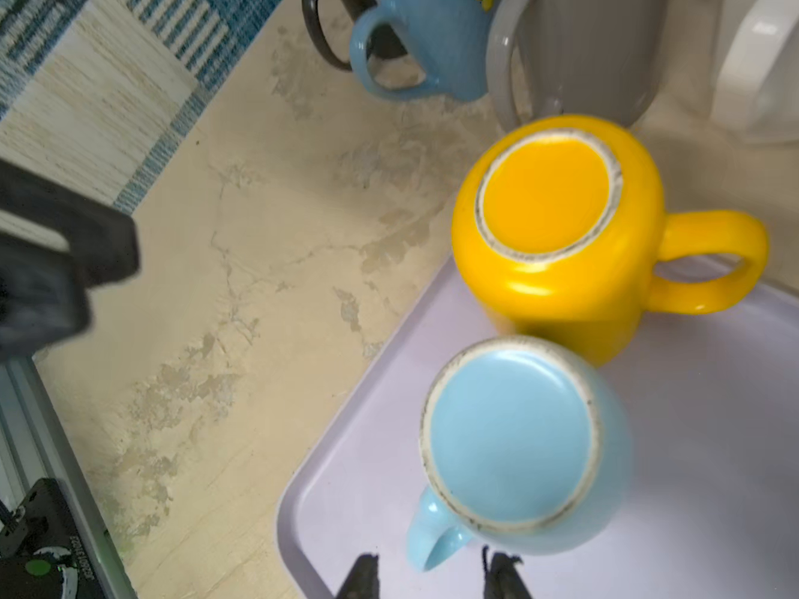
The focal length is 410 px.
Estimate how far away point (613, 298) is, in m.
0.14
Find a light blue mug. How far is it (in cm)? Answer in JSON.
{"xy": [524, 437], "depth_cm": 12.4}
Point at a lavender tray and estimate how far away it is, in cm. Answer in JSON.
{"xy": [796, 574], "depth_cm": 16.8}
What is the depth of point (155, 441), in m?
0.34
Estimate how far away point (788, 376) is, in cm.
18.6
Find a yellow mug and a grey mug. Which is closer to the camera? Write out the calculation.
Yellow mug: pixel (564, 232), depth ≈ 14.1 cm
Grey mug: pixel (588, 39), depth ≈ 19.6 cm
Comparison: 14.1 < 19.6
Closer: yellow mug
